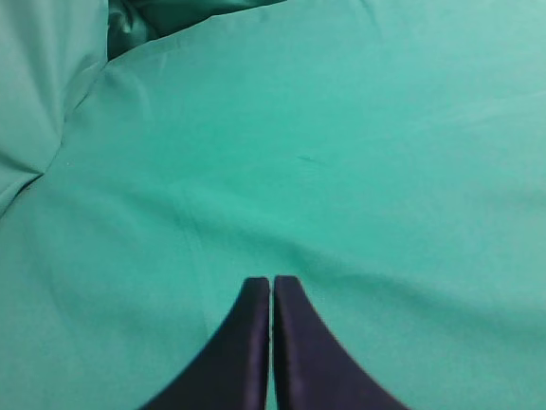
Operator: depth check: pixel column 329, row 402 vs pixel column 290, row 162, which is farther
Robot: pixel column 290, row 162
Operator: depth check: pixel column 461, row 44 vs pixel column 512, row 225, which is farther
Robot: pixel column 461, row 44
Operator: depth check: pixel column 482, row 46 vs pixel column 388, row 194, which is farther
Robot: pixel column 482, row 46
